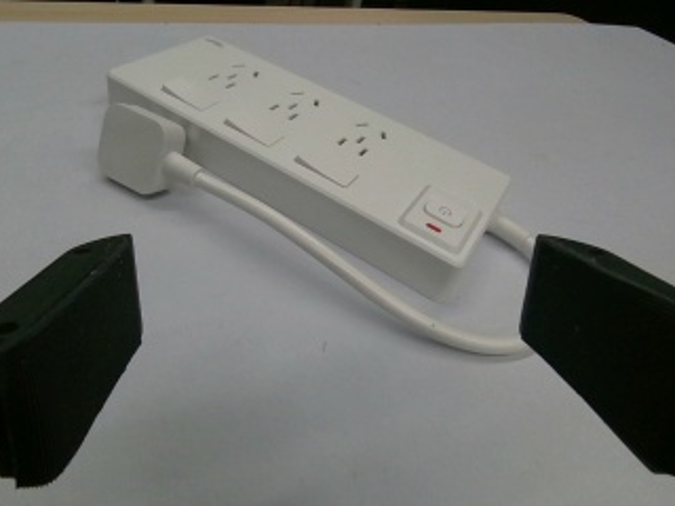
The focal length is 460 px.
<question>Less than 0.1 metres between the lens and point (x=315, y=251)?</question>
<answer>nope</answer>
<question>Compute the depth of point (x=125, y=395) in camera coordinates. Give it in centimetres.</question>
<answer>roughly 14.6 centimetres</answer>
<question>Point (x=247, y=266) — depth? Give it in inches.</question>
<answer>roughly 7.8 inches</answer>
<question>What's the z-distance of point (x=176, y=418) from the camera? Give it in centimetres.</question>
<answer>roughly 14.5 centimetres</answer>
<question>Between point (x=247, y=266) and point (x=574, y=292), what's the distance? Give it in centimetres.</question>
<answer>roughly 13.7 centimetres</answer>
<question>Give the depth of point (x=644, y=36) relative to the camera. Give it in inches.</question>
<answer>roughly 23.5 inches</answer>
